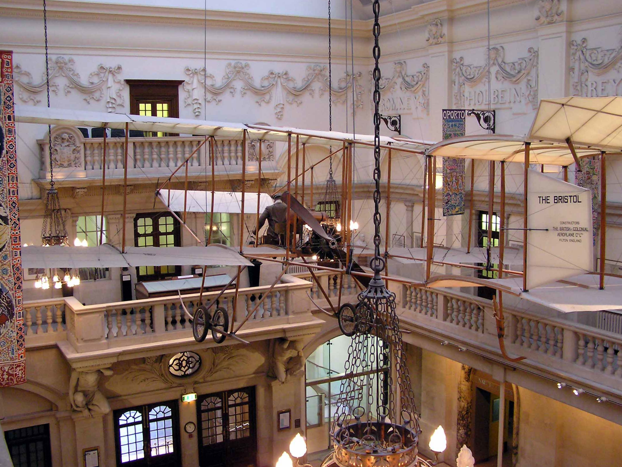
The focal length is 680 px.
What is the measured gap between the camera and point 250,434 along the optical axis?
15173 mm

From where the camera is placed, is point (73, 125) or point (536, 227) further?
point (73, 125)

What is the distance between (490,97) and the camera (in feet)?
48.4

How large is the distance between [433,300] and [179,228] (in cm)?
635

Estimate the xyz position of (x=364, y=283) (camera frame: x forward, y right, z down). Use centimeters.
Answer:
(1440, 112, 106)

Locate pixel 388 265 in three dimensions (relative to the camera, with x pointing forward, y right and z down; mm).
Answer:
(16006, 1822, 757)

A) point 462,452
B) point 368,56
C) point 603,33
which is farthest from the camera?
point 368,56

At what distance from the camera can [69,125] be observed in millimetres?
10926

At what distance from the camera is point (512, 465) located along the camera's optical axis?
557 inches

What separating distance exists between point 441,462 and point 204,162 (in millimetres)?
8430

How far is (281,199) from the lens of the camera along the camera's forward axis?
10445 millimetres

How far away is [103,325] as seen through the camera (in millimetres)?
12484

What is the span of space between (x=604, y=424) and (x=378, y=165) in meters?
9.36

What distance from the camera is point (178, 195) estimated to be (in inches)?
513

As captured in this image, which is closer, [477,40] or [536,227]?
[536,227]

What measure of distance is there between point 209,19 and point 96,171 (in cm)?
487

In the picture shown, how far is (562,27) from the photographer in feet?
42.9

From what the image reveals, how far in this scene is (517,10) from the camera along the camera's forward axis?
1412 cm

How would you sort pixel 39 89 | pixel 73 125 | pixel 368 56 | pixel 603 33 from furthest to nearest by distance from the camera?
pixel 368 56
pixel 39 89
pixel 603 33
pixel 73 125

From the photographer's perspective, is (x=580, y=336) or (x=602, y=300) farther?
(x=580, y=336)

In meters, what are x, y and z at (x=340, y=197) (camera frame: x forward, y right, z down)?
(18.09, 0.77, -0.96)

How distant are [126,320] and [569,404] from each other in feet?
25.8

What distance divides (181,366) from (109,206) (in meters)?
3.93
